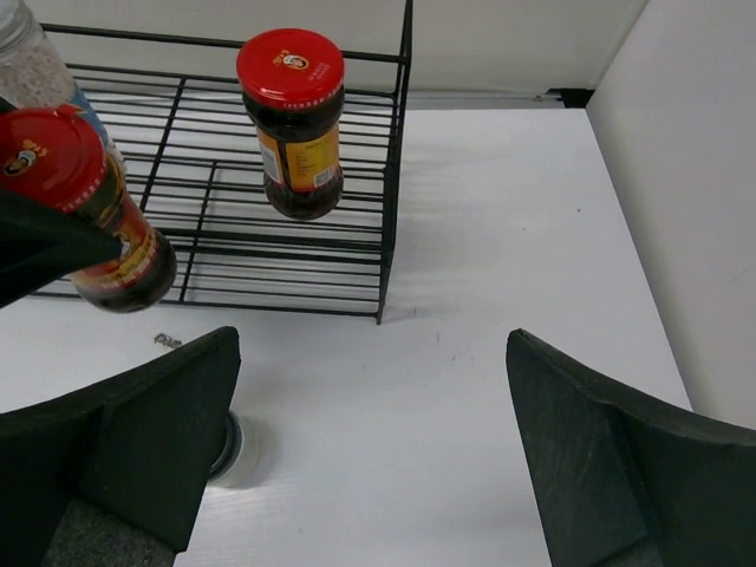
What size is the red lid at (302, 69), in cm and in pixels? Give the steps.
Actual span ≈ 6.5 cm
Edges: (236, 69), (344, 69)
Span in the image = 344 − 236 = 108 px
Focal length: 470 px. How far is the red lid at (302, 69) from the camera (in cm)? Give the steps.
Distance from the camera = focal length × actual span ÷ span in the image = 470 × 6.5 ÷ 108 = 28.3 cm
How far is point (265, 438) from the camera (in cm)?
44.8
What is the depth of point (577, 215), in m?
0.590
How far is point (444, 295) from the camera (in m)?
0.526
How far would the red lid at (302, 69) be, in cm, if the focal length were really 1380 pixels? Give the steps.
Distance from the camera = focal length × actual span ÷ span in the image = 1380 × 6.5 ÷ 108 = 83.1 cm
